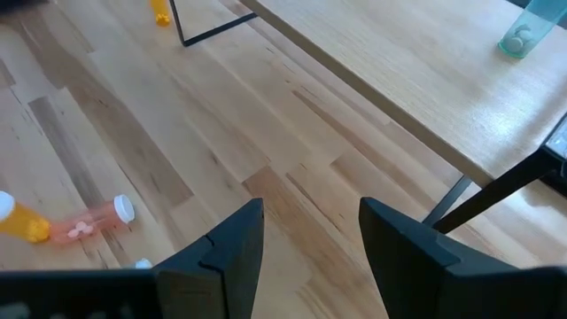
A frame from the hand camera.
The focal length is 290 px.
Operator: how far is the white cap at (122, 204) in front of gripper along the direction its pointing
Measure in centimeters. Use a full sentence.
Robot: The approach-axis offset between the TCP and the white cap at (122, 204) is 13.3 centimeters.
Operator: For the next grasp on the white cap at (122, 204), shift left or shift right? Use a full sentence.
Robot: The white cap at (122, 204) is positioned to the gripper's left.
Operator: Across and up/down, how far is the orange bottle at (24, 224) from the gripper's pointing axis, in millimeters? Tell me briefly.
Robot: It's 233 millimeters to the left and 78 millimeters down.
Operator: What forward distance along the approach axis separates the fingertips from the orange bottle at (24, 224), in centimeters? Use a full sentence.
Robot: Only counting the approach direction, the orange bottle at (24, 224) is forward of the fingertip plane by 10.7 centimeters.
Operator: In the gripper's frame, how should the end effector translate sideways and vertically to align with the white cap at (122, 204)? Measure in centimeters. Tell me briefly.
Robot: Go 16.3 centimeters to the left and 7.3 centimeters down.
